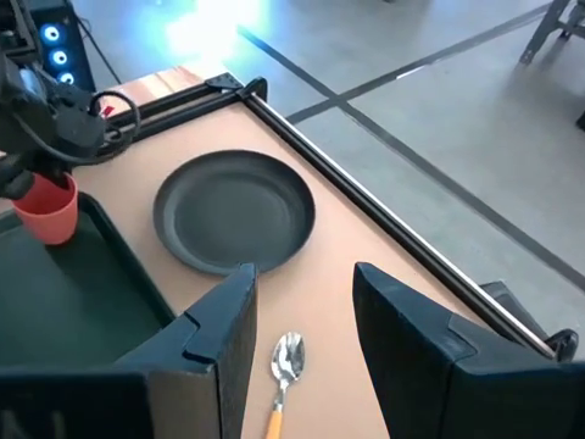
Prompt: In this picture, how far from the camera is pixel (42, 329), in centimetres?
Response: 51

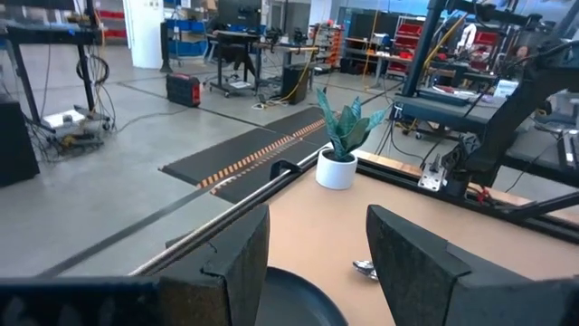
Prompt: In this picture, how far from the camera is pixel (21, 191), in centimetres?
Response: 208

